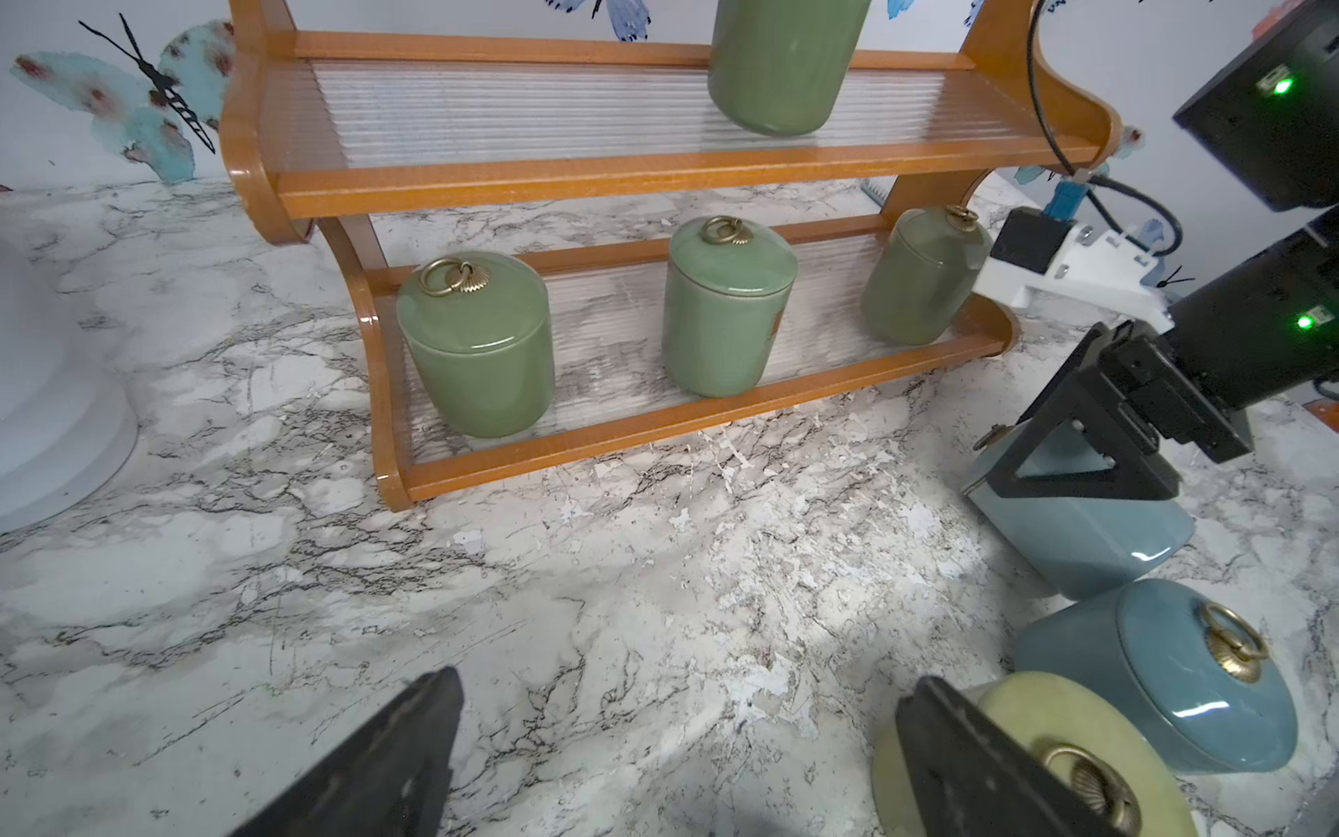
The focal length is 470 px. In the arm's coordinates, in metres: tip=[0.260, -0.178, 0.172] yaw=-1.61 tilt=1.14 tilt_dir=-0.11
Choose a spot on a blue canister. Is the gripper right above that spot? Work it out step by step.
Blue canister: at (1160, 649)
Going straight down, the gripper lands at: (626, 764)
Offset right in the image ~ 0.229 m
Offset up in the image ~ 0.036 m
Image right, in the arm's axes = (cos(yaw), sin(yaw)) = (cos(-1.61), sin(-1.61)) = (-0.039, -0.999)
Image up, in the arm's axes = (-sin(yaw), cos(yaw)) = (0.999, -0.039)
Move = offset right * image right + offset up * image up = 0.229 * (-0.039, -0.999) + 0.036 * (0.999, -0.039) = (0.027, -0.230) m
Goal = tip + move = (0.260, -0.178) + (0.027, -0.230) = (0.287, -0.408) m
Length of the move = sqrt(0.027**2 + (-0.230)**2) = 0.232 m
Lined up (within 0.02 m)? 0.232 >= 0.02, so no
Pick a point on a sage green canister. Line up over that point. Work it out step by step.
Sage green canister: at (783, 44)
Going straight down, the gripper lands at: (626, 764)
Offset right in the image ~ 0.047 m
Offset up in the image ~ 0.260 m
Image right, in the arm's axes = (cos(yaw), sin(yaw)) = (cos(-1.61), sin(-1.61)) = (-0.039, -0.999)
Image up, in the arm's axes = (-sin(yaw), cos(yaw)) = (0.999, -0.039)
Move = offset right * image right + offset up * image up = 0.047 * (-0.039, -0.999) + 0.260 * (0.999, -0.039) = (0.258, -0.057) m
Goal = tip + move = (0.260, -0.178) + (0.258, -0.057) = (0.518, -0.235) m
Length of the move = sqrt(0.258**2 + (-0.057)**2) = 0.264 m
Already lined up (within 0.02 m)? 0.264 >= 0.02, so no
